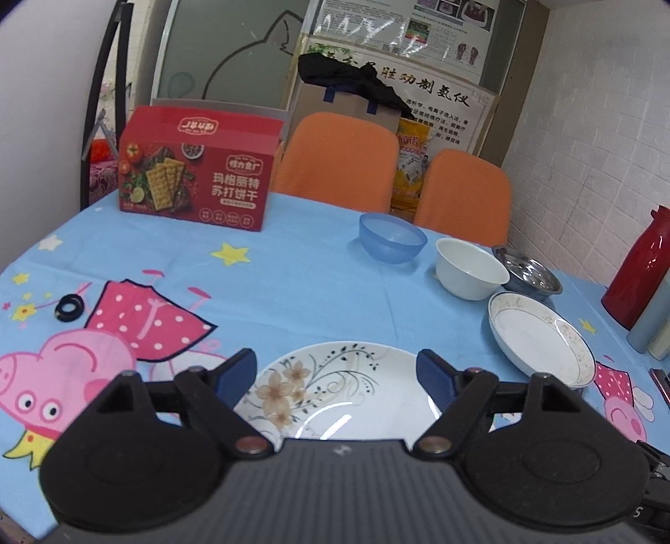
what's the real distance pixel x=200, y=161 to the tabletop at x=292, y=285 20.0 cm or so.
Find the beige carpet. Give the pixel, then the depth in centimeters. I don't see the beige carpet anywhere in the frame.
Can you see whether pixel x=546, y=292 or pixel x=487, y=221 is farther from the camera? Pixel x=487, y=221 is further.
